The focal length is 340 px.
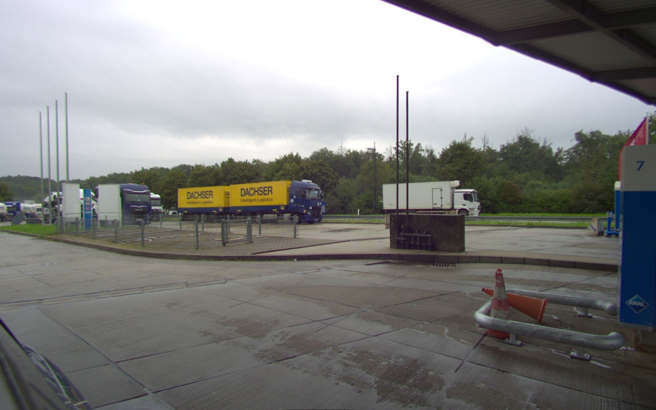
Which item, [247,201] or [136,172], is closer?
[247,201]

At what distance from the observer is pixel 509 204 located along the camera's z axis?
40913mm

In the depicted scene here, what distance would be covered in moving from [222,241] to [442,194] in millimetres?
27856

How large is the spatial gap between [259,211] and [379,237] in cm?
1918

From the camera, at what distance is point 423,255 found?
9.31 m

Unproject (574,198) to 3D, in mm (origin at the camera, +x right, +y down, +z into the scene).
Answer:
(27344, -570, 37090)

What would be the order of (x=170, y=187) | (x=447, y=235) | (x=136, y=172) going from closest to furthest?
1. (x=447, y=235)
2. (x=170, y=187)
3. (x=136, y=172)

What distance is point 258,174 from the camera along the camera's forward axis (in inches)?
2393

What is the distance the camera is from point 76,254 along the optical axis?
1186 centimetres

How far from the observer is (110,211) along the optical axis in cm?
2284

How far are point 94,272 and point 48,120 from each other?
27750 millimetres

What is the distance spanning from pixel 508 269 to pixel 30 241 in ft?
72.7

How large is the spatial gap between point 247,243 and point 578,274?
979 centimetres

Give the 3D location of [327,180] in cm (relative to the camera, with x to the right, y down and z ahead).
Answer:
(71, -363, 5402)

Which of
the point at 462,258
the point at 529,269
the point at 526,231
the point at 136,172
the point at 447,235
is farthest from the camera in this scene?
the point at 136,172

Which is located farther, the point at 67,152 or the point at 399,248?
the point at 67,152

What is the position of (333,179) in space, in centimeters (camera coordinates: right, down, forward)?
(172, -388, 5536)

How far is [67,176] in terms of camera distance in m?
25.2

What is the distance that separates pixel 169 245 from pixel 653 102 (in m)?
21.6

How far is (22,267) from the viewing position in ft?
30.4

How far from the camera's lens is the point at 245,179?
6200 centimetres

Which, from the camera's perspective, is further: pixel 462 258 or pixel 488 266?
pixel 462 258

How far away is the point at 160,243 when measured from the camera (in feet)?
43.2
